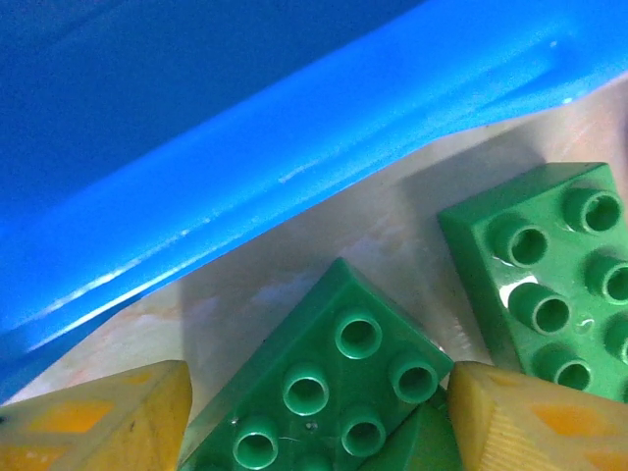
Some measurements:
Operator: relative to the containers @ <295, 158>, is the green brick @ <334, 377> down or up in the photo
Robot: down
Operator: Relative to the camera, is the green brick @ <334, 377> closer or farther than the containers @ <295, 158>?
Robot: farther
